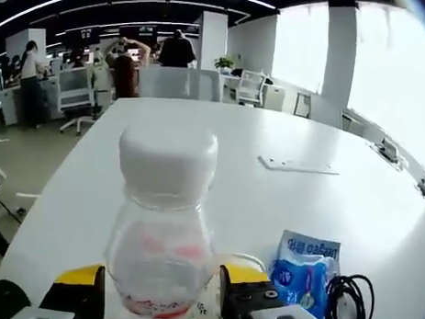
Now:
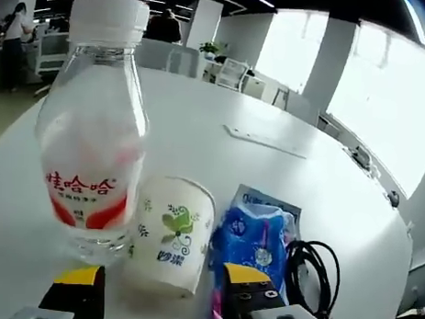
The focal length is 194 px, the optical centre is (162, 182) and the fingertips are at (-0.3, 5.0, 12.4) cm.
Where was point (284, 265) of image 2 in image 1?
[324, 304]
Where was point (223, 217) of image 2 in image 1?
[270, 269]
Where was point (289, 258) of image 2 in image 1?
[329, 295]
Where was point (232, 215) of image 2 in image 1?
[279, 268]
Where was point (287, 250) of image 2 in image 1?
[328, 288]
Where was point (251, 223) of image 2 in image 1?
[296, 271]
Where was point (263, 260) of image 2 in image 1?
[306, 303]
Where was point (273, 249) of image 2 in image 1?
[315, 293]
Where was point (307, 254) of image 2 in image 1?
[346, 287]
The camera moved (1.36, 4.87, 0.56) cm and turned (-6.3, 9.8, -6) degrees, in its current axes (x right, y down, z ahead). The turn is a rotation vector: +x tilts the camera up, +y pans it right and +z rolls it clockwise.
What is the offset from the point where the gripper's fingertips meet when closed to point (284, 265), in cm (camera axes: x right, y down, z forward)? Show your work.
In image 1: (324, 304)
Lens distortion: too large to triangulate
Depth ≈ 14.9 cm
Right of the camera ≈ 11.8 cm
Down from the camera ≈ 8.0 cm
From the fingertips = (right, down, depth) - fingertips = (11.8, 8.0, 14.9) - (-0.3, 5.0, 12.4) = (12.1, 3.0, 2.5) cm
Between the fingers? no
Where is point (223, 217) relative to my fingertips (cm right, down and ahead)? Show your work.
In image 1: (270, 269)
Lens distortion: too large to triangulate
Depth ≈ 20.3 cm
Right of the camera ≈ 6.6 cm
Down from the camera ≈ 3.8 cm
From the fingertips = (right, down, depth) - fingertips = (6.6, 3.8, 20.3) - (-0.3, 5.0, 12.4) = (6.9, -1.2, 7.9) cm
Between the fingers? no
